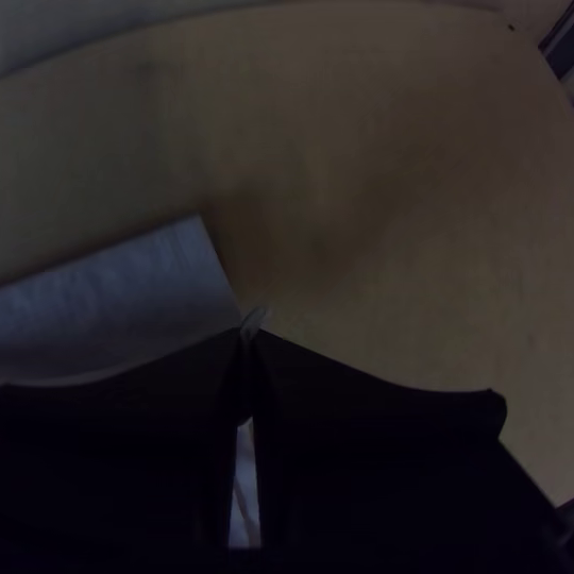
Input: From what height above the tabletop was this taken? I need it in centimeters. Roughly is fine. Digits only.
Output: 16
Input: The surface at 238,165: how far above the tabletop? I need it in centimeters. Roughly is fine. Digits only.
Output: 0
